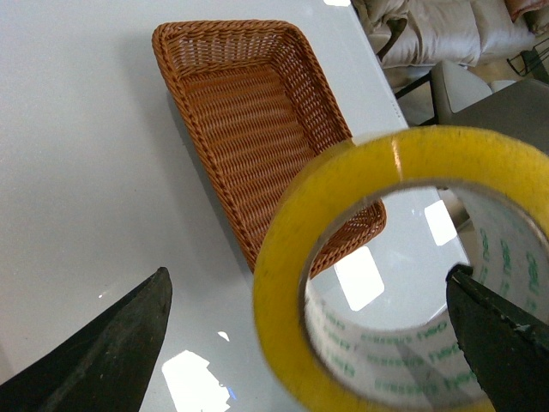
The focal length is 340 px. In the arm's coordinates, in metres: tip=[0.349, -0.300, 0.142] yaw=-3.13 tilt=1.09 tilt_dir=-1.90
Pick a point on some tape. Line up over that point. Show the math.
Tape: pixel (338, 365)
Going straight down, the gripper lands at: (283, 290)
Gap right in the image ~ 0.030 m
Gap up in the image ~ -0.021 m
Image right, in the arm's axes = (cos(yaw), sin(yaw)) = (cos(-3.13), sin(-3.13)) = (-1.000, -0.012)
Image up, in the arm's axes = (-sin(yaw), cos(yaw)) = (0.012, -1.000)
Move = gap right * image right + gap up * image up = 0.030 * (-1.000, -0.012) + (-0.021) * (0.012, -1.000) = (-0.030, 0.021) m
Goal = tip + move = (0.349, -0.300) + (-0.030, 0.021) = (0.319, -0.279) m
Length of the move = sqrt((-0.030)**2 + 0.021**2) = 0.037 m
Lined up to begin with (within 0.02 m)? 0.037 >= 0.02, so no
